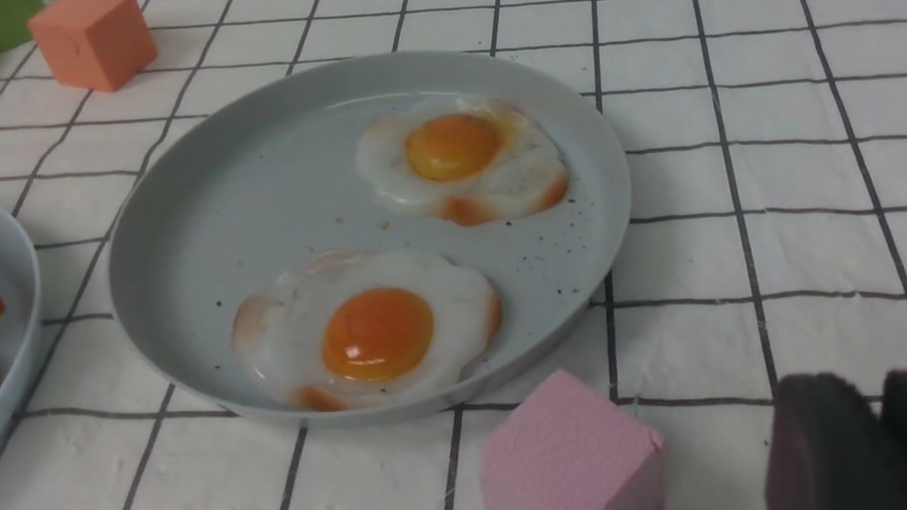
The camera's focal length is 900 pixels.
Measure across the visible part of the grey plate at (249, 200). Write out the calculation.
Real span ≈ 18.2 cm
Edges: (111, 288), (629, 192)
Span in the image = √((629 − 111)² + (288 − 192)²) = 527 px
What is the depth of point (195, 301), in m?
0.324
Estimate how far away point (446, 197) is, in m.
0.341
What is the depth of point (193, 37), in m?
0.464
